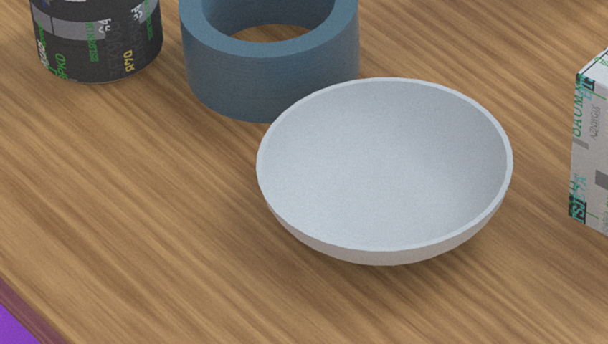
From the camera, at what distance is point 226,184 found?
1.125 m

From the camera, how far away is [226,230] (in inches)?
43.27

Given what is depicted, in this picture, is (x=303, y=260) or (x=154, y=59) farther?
(x=154, y=59)

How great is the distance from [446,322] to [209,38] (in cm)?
21.8

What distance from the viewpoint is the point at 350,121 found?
1.132 meters

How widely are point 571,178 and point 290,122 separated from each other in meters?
0.154

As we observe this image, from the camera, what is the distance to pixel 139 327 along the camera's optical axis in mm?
1051

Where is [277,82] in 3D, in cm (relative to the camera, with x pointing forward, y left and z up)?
(114.0, 1.5, 5.0)

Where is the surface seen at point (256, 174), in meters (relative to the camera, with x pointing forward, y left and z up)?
(1.130, 0.026, -0.001)

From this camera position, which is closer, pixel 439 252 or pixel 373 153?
pixel 439 252

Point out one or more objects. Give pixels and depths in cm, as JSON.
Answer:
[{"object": "bowl", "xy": [384, 170], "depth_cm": 112.2}]

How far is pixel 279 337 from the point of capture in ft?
3.415

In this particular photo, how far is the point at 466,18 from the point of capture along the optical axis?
1220mm

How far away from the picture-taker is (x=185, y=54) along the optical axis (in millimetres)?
1171

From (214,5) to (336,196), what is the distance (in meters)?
0.154

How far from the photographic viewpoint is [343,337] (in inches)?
40.89

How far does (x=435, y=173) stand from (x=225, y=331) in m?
0.154

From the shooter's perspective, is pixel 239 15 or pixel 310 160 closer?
pixel 310 160
